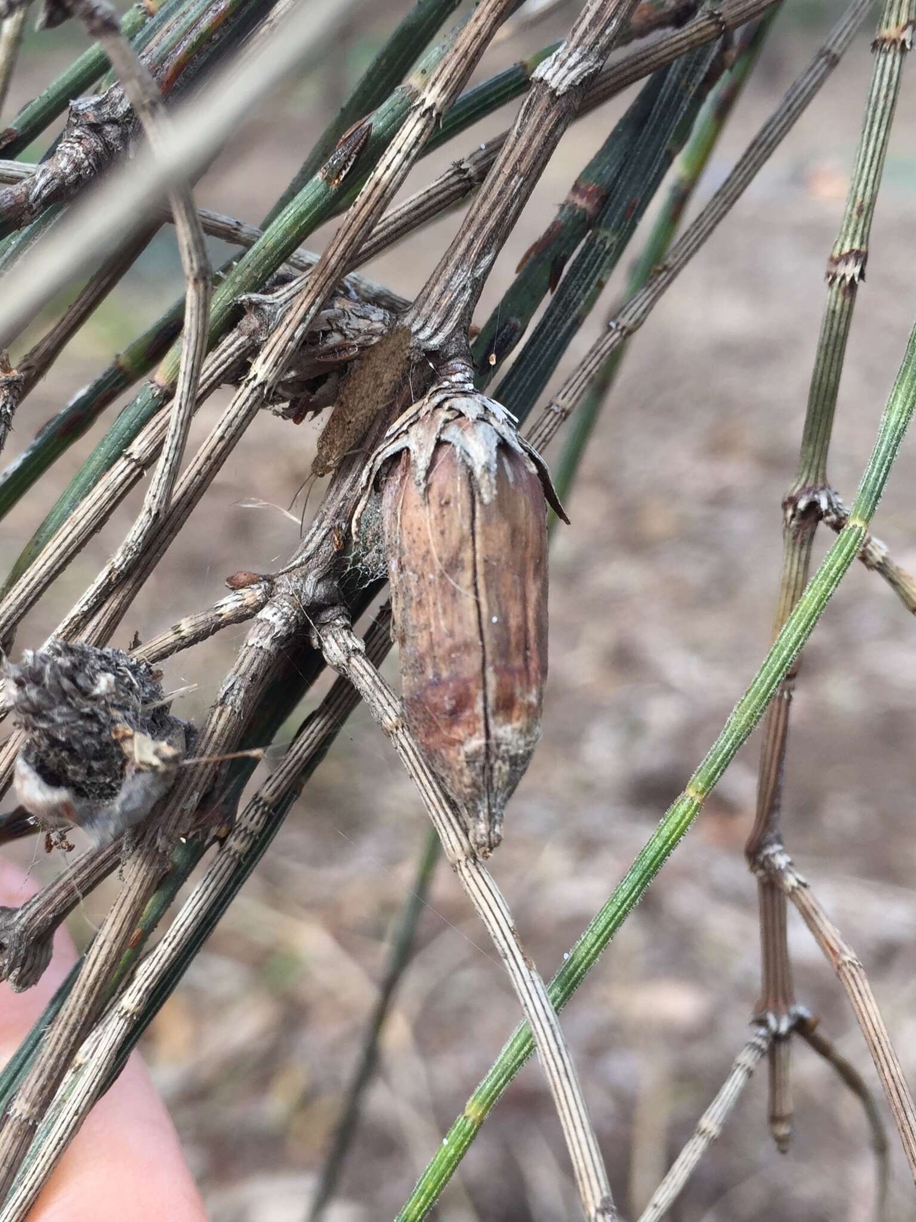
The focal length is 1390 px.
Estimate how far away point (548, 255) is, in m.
0.079
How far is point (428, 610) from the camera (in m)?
0.064
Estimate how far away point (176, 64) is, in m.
0.074
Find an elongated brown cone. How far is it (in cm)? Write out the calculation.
Pixel: (470, 605)
Edge pixels: (452, 400), (485, 851)
Apparent size = √((485 − 452)² + (851 − 400)²) = 452 px
True size ≈ 2.1 cm
Distance = focal length × true size ÷ apparent size = 1390 × 2.1 ÷ 452 = 6.5 cm
